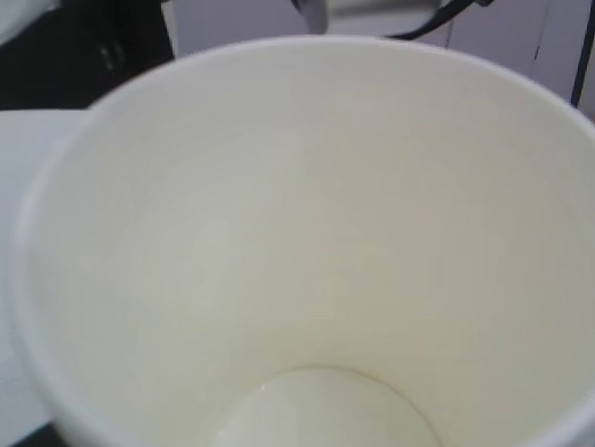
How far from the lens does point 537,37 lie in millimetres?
1341

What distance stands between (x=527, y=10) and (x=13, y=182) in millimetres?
1249

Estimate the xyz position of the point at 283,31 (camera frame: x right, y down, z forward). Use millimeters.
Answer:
(-32, -450, 1321)

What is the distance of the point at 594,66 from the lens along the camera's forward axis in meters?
1.433

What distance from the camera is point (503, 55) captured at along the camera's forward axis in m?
1.372

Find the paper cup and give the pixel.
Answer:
(327,249)

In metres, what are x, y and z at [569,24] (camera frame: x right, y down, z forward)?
(0.643, -0.470, 1.318)

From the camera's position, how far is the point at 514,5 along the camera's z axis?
1.291 meters

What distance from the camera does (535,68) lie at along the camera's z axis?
1.390m

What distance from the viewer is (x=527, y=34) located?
4.386 feet

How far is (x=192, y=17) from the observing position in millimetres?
1311

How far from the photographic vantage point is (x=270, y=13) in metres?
1.299
